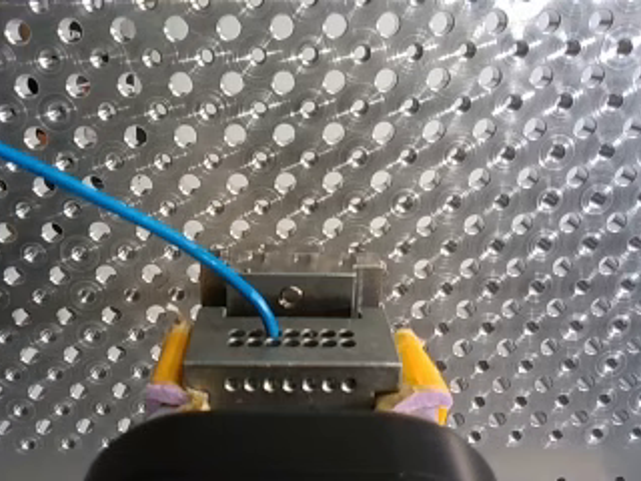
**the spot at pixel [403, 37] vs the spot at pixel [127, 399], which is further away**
the spot at pixel [127, 399]

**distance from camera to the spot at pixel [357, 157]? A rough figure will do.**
249 millimeters

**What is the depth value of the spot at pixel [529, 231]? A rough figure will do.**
264 millimeters

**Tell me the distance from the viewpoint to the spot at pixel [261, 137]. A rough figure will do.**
244 millimeters

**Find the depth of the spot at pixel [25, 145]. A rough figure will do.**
239 millimeters

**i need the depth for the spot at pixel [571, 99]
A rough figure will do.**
247 millimeters

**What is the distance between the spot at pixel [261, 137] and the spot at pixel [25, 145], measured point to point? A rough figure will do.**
96 millimeters

